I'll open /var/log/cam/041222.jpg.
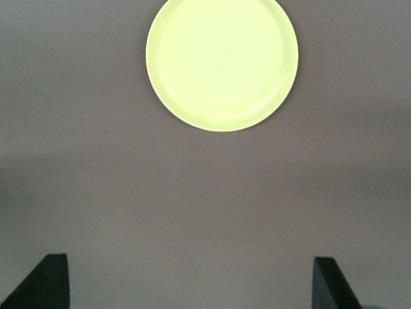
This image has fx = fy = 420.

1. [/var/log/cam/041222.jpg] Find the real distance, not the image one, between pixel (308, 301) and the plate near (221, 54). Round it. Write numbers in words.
Thirty-seven centimetres
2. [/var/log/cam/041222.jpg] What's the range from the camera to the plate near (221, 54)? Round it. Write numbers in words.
Fifty-one centimetres
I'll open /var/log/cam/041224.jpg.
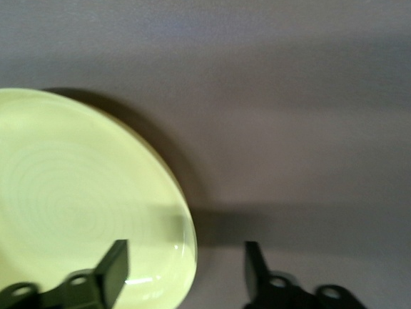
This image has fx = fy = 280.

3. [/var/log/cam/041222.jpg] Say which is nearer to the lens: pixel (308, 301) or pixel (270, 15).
Pixel (270, 15)
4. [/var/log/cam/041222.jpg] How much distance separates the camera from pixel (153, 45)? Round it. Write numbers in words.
Fifty-one centimetres
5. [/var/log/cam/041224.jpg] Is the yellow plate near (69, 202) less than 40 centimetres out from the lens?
Yes
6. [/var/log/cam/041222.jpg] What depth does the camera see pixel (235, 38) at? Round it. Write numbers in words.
Fifty centimetres
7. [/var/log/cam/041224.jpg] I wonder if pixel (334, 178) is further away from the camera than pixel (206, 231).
No
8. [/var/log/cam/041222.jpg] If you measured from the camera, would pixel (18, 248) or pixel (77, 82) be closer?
Pixel (77, 82)
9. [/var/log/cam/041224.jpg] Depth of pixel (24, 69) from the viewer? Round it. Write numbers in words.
Sixteen centimetres
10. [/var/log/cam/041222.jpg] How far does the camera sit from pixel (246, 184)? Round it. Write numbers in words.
Fifty-six centimetres
